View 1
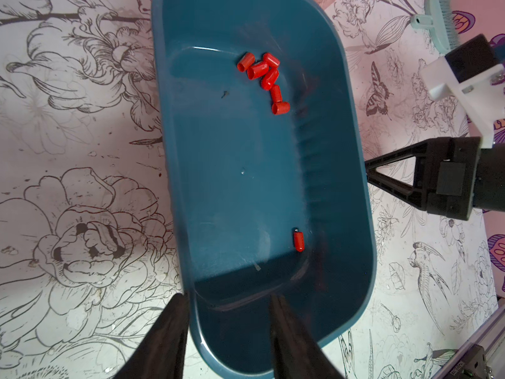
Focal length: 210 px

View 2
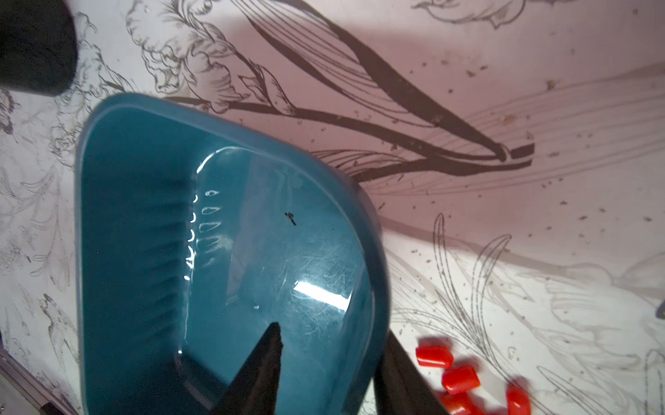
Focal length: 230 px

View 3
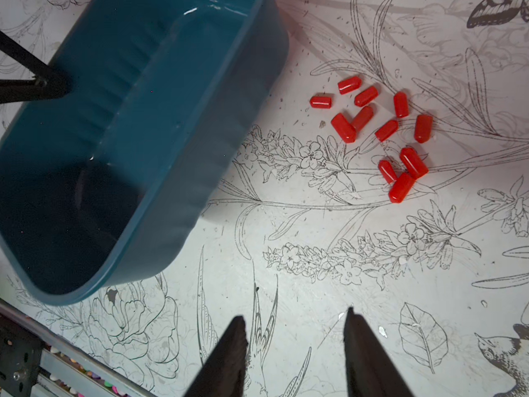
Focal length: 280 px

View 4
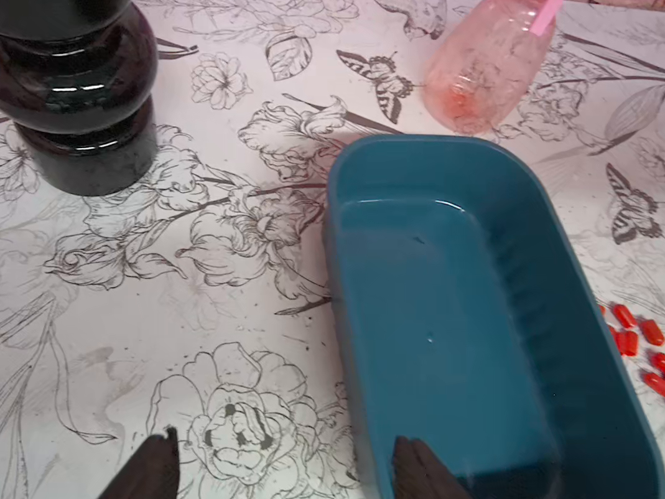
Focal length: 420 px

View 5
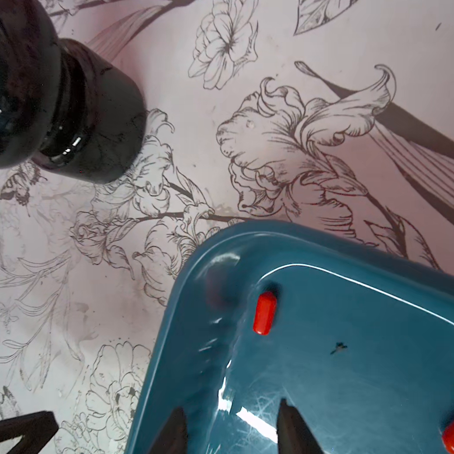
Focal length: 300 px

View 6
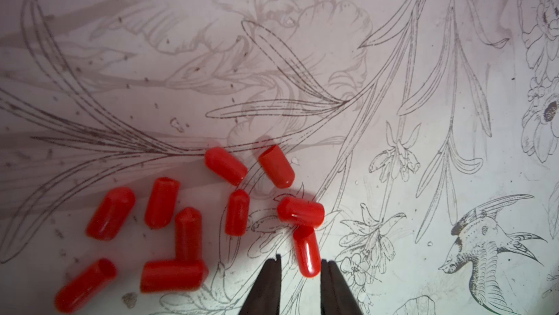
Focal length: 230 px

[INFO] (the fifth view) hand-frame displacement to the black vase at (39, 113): Left: 4.6 inches, up: 3.2 inches, forward: 5.0 inches
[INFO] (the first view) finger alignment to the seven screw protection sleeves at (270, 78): Right: 1.6 inches, up: 3.2 inches
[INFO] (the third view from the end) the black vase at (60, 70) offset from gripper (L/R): Left: 4.6 inches
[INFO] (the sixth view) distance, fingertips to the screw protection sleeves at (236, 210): 1.4 inches
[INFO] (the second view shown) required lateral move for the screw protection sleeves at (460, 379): Right
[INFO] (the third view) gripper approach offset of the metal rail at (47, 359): 5.6 inches
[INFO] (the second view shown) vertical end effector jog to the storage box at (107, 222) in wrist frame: Up: 0.5 inches
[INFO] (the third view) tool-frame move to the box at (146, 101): Left: 5.6 inches, up: 1.0 inches, forward: 7.9 inches
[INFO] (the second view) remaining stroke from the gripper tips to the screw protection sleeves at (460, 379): 0.4 inches
